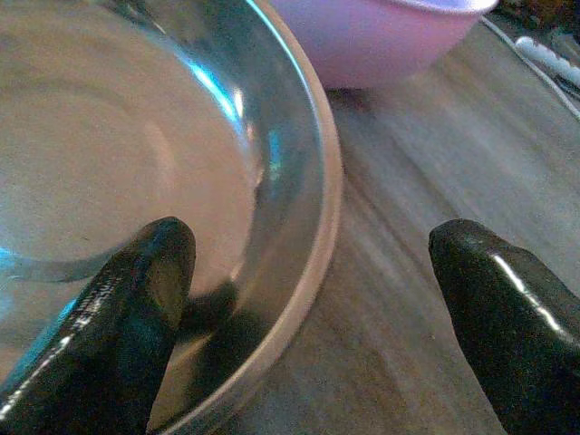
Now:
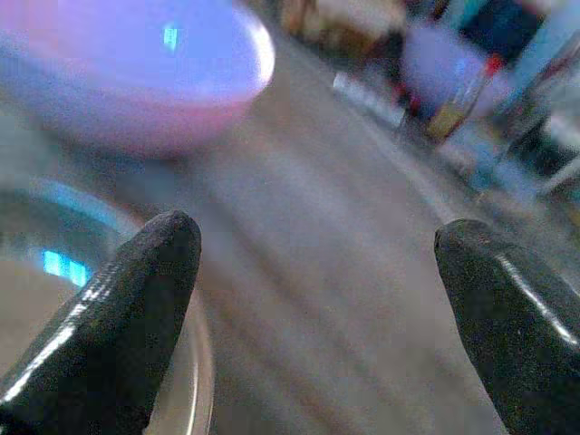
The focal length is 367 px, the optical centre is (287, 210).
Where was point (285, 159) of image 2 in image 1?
[468, 115]
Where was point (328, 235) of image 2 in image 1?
[526, 203]
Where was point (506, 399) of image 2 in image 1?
on the gripper
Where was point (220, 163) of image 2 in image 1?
[402, 111]
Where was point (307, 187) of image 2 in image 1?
[496, 148]
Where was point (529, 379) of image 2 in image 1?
on the gripper
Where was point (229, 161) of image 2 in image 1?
[411, 111]
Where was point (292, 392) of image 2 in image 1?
hidden
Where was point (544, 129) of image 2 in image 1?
out of view
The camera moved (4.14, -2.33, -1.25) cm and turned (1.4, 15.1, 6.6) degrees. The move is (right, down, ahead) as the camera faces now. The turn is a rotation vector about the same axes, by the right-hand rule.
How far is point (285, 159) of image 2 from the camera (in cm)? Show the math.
In image 1: (468, 115)
Lens distortion: small
Without the rotation = (468, 115) rotated by (-1.4, -15.1, -6.6) degrees = (349, 119)
Disparity in x = 349 - 285 = 64 px
Pixels from centre = 349 - 287 = 62 px
Depth = (focal length × move right - pixels from centre × move ahead) / disparity = (367 × 4.14 - 62 × (-1.25)) / 64 = (1519.38 - (-77.5)) / 64 = 1596.88 / 64 = 25.0 cm
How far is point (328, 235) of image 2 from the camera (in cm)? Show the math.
In image 1: (526, 203)
Lens distortion: small
Without the rotation = (526, 203) rotated by (-1.4, -15.1, -6.6) degrees = (405, 193)
Disparity in x = 405 - 328 = 77 px
Pixels from centre = 405 - 287 = 118 px
Depth = (focal length × move right - pixels from centre × move ahead) / disparity = (367 × 4.14 - 118 × (-1.25)) / 77 = (1519.38 - (-147.5)) / 77 = 1666.88 / 77 = 21.6 cm
